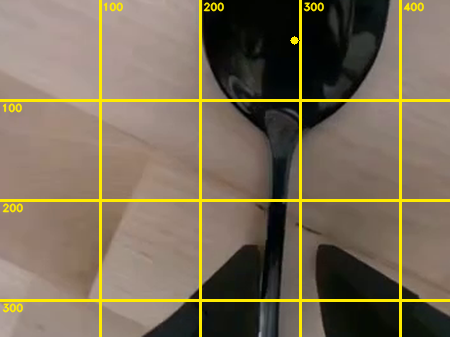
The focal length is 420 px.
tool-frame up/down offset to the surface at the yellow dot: 0.056 m up
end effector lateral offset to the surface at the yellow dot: 0.002 m left
